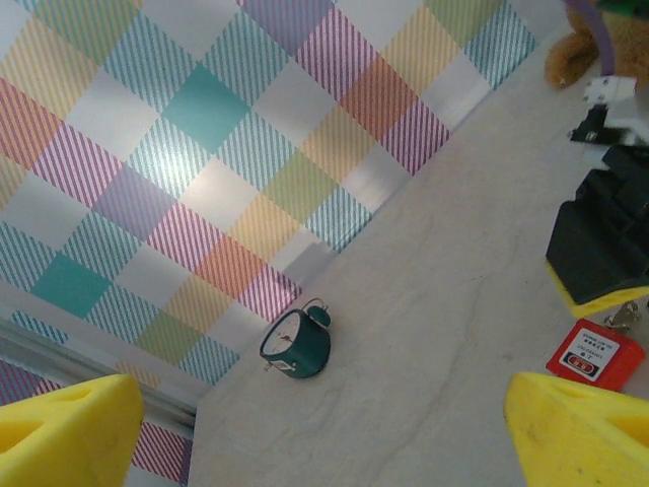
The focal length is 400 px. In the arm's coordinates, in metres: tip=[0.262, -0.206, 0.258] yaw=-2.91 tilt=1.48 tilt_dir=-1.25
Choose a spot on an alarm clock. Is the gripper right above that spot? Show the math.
Alarm clock: at (296, 347)
Going straight down, the gripper lands: below the image
Offset right in the image ≈ -0.229 m
Offset up in the image ≈ 0.286 m
Image right, in the arm's axes = (cos(yaw), sin(yaw)) = (cos(-2.91), sin(-2.91)) = (-0.973, -0.230)
Image up, in the arm's axes = (-sin(yaw), cos(yaw)) = (0.230, -0.973)
Move = offset right × image right + offset up × image up = -0.229 × (-0.973, -0.230) + 0.286 × (0.230, -0.973) = (0.289, -0.226) m
New position = tip + move = (0.262, -0.206) + (0.289, -0.226) = (0.551, -0.432) m
Distance to move = √(0.289² + (-0.226)²) = 0.367 m
Lined up (within 0.02 m)? 0.367 ≥ 0.02, so no
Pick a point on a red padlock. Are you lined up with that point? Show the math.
Red padlock: at (595, 355)
Going straight down, the gripper lands: below the image
Offset right in the image ≈ 0.043 m
Offset up in the image ≈ 0.121 m
Image right, in the arm's axes = (cos(yaw), sin(yaw)) = (cos(-2.91), sin(-2.91)) = (-0.973, -0.230)
Image up, in the arm's axes = (-sin(yaw), cos(yaw)) = (0.230, -0.973)
Move = offset right × image right + offset up × image up = 0.043 × (-0.973, -0.230) + 0.121 × (0.230, -0.973) = (-0.014, -0.128) m
New position = tip + move = (0.262, -0.206) + (-0.014, -0.128) = (0.248, -0.334) m
Distance to move = √((-0.014)² + (-0.128)²) = 0.129 m
Lined up (within 0.02 m)? 0.129 ≥ 0.02, so no
